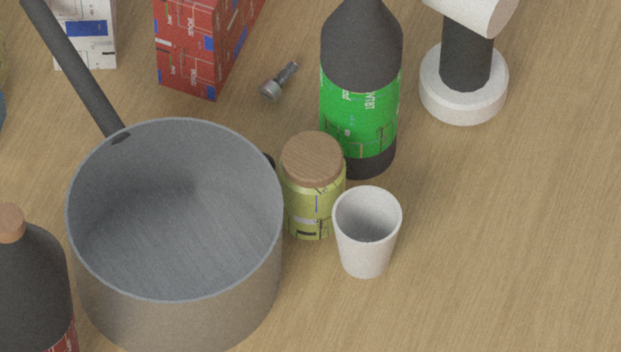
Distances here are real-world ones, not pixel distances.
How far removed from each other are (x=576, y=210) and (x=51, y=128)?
520 mm

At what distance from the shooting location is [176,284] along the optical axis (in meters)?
2.379

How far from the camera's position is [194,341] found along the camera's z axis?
2.306 metres

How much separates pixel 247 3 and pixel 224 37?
2.39 inches

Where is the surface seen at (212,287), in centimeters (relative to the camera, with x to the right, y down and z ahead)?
(-9.3, 10.5, 237.7)

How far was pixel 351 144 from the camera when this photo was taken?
2396 mm

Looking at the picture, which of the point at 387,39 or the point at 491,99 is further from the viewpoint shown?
the point at 491,99

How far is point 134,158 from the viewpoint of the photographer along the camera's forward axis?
93.77 inches

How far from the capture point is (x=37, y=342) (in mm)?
2151

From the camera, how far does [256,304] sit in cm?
231.7

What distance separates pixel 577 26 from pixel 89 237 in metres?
0.544

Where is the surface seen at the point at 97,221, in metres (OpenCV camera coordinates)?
(-0.204, 0.044, 2.410)

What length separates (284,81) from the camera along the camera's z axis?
2.494 meters

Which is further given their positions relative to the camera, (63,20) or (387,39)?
(63,20)

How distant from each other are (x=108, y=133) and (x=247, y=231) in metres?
0.173

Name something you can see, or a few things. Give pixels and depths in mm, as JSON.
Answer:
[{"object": "jar", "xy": [310, 183], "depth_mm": 2324}, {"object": "cup", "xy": [366, 229], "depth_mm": 2398}]

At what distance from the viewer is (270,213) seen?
237.3 centimetres

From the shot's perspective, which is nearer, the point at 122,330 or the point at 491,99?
the point at 122,330
